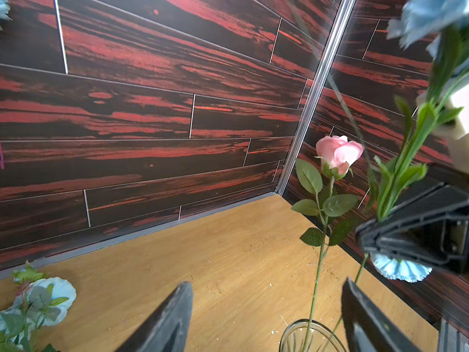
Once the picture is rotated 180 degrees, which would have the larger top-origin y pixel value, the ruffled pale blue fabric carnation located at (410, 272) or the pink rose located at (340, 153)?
the pink rose
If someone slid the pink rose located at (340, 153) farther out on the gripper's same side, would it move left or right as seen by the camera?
right
